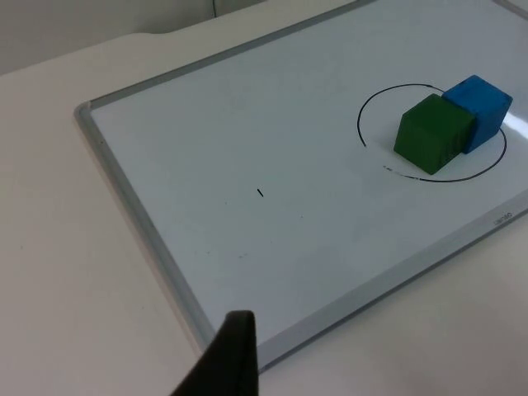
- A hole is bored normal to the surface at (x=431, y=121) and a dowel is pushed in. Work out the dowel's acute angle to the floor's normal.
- 4 degrees
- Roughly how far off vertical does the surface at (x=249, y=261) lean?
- 90 degrees
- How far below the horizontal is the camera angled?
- 49 degrees
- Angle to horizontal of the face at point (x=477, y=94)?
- 0 degrees
